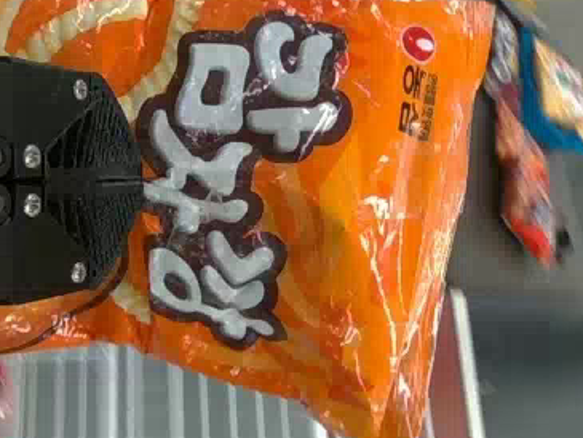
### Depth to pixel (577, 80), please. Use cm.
Its depth is about 143.0 centimeters.

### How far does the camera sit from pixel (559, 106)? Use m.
Somewhere near 1.355 meters.

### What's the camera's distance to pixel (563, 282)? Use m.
Estimated at 1.368 meters.

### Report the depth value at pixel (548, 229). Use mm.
It's roughly 1209 millimeters from the lens.

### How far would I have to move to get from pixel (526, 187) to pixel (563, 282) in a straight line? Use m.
Roughly 0.306 meters.

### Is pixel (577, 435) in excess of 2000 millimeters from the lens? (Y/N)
Y

